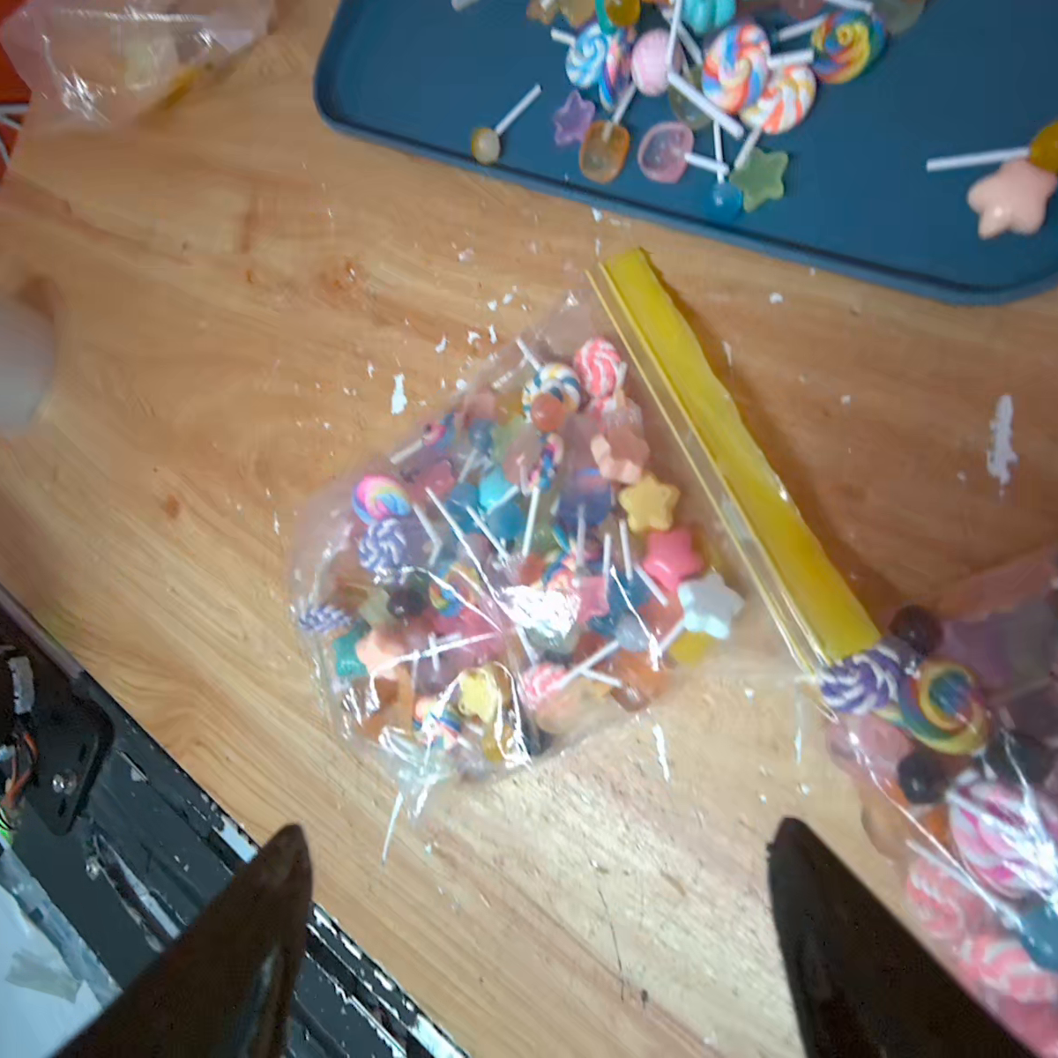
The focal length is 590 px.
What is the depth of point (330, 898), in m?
0.290
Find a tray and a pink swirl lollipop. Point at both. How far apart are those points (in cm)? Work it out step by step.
Tray: pixel (994, 68), depth ≈ 21.4 cm
Pink swirl lollipop: pixel (734, 60), depth ≈ 23.9 cm
Gap in the image plane ≈ 8.8 cm
Depth gap = 23.9 - 21.4 = 2.5 cm
Straight-line distance = √(gap in the image plane² + depth gap²) = √(8.8² + 2.5²) = 9.1 cm
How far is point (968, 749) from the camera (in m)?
0.173
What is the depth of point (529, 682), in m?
0.242
